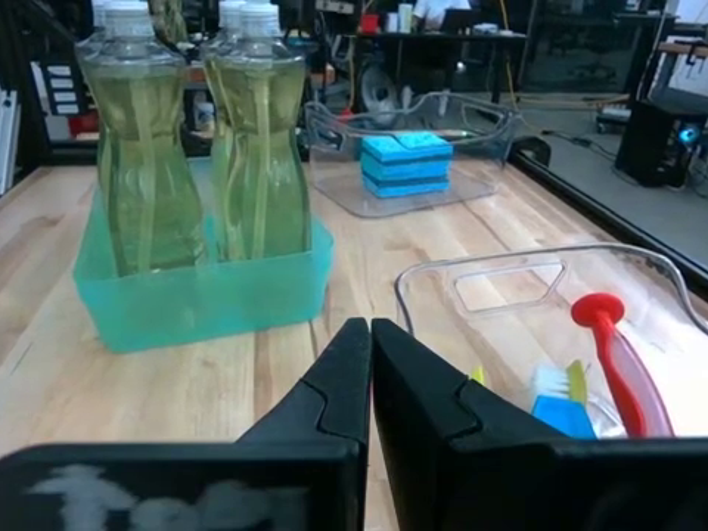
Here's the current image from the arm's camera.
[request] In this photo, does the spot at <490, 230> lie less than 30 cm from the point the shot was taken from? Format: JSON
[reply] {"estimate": false}
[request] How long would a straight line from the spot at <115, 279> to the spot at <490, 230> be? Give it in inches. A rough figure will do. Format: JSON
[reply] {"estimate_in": 16}
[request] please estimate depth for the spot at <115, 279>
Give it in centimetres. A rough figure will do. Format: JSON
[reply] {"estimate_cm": 31}
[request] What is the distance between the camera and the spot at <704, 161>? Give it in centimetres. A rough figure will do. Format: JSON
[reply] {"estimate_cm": 345}
